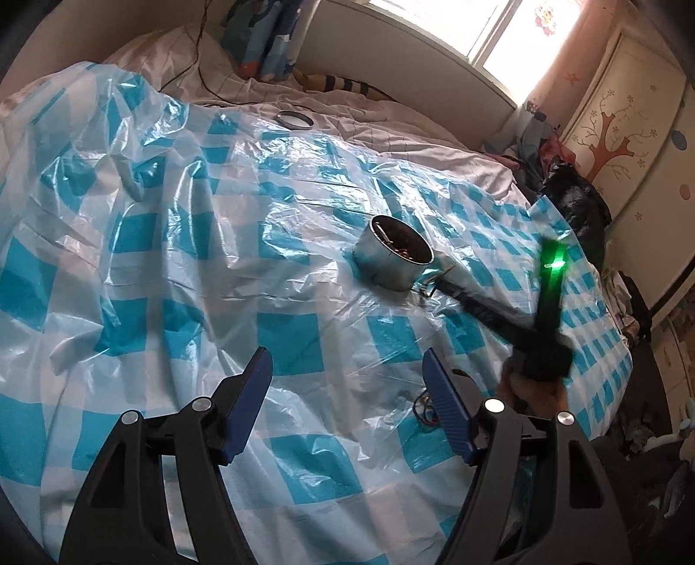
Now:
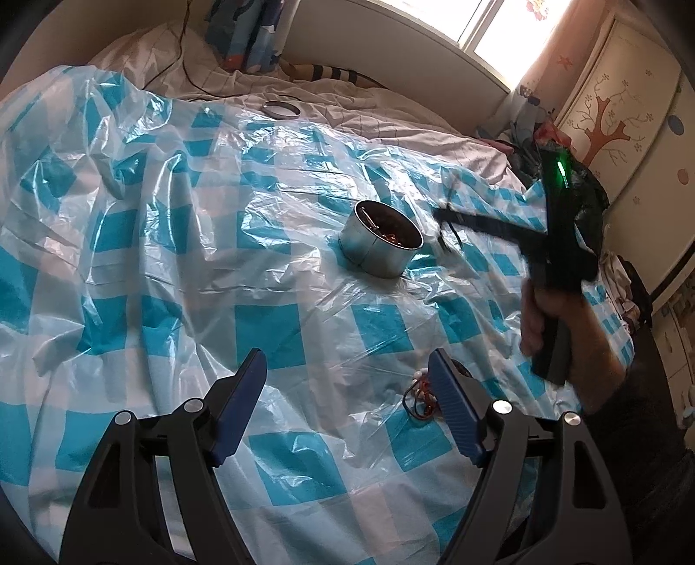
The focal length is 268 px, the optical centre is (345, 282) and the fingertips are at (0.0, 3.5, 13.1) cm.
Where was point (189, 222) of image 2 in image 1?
[210, 229]
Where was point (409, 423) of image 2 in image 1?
[418, 428]
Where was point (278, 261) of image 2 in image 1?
[298, 272]
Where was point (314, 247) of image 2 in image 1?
[331, 259]
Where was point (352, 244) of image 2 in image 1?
[367, 257]
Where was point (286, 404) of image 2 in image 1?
[305, 408]
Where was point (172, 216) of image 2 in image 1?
[193, 222]
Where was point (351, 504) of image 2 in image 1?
[366, 503]
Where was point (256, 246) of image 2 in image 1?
[277, 256]
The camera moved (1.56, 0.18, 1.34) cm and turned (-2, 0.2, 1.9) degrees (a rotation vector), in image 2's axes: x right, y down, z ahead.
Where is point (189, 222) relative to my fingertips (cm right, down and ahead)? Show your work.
Match in image 1: (210, 229)
Lens distortion: too large to triangulate
Depth ≈ 23.0 cm
Right of the camera ≈ -15.6 cm
Down from the camera ≈ -6.0 cm
Offset = (right, down, depth) − fingertips = (-15.6, -6.0, 23.0) − (0.0, 3.5, 13.1) = (-15.6, -9.5, 9.9) cm
Would closing now pinch that exact spot? no
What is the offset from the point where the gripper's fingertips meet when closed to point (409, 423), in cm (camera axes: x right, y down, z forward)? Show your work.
Match in image 1: (418, 428)
Lens distortion: too large to triangulate
Depth ≈ 20.8 cm
Right of the camera ≈ 5.6 cm
Down from the camera ≈ 12.4 cm
Offset = (right, down, depth) − fingertips = (5.6, 12.4, 20.8) − (0.0, 3.5, 13.1) = (5.6, 8.9, 7.7) cm
Would closing now pinch that exact spot? no
